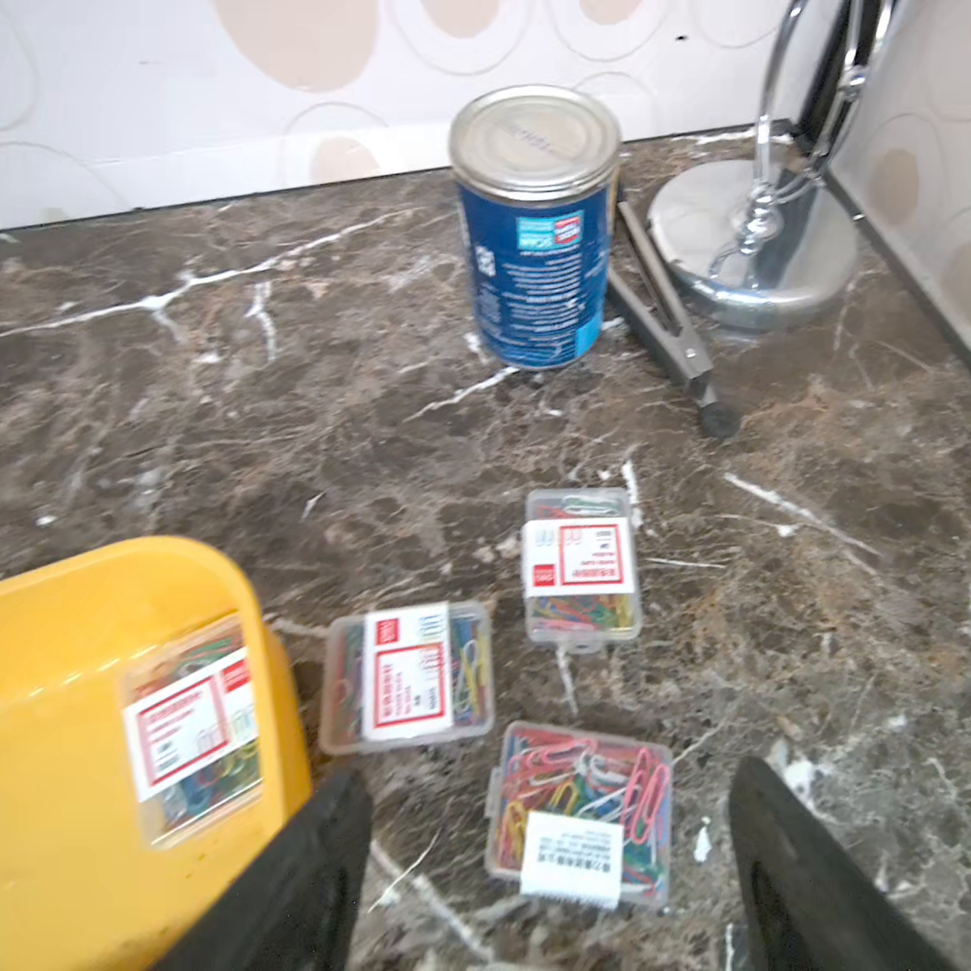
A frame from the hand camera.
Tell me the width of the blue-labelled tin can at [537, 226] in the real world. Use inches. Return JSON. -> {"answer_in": 2.9}
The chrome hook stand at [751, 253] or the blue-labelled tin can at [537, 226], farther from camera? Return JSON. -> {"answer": "chrome hook stand"}
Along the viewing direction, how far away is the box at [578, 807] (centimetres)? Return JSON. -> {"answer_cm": 20.8}
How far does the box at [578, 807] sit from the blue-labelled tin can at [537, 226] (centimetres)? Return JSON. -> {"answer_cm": 23.4}
